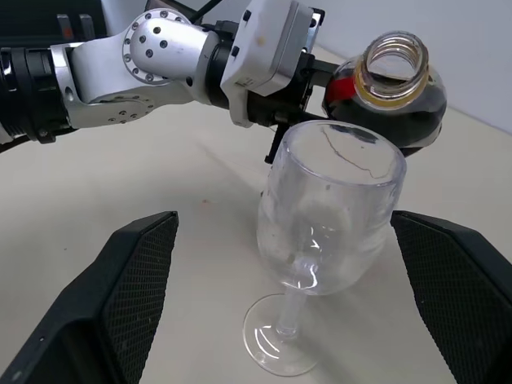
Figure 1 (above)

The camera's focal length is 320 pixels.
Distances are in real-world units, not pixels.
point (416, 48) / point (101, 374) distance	19 cm
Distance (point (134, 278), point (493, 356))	7 cm
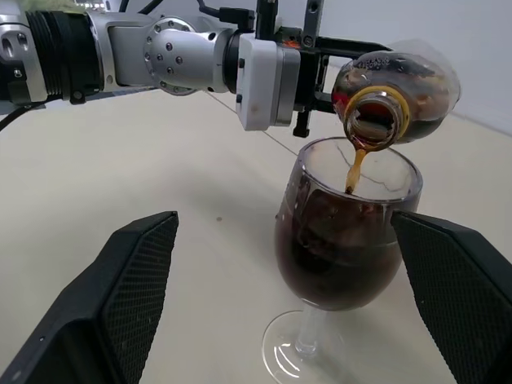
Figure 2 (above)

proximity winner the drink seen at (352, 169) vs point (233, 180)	The drink seen at (352, 169)
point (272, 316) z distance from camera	28 cm
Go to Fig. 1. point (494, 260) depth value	7 cm
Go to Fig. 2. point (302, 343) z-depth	26 cm
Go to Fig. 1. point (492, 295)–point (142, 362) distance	8 cm
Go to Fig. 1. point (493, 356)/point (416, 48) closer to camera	Point (493, 356)
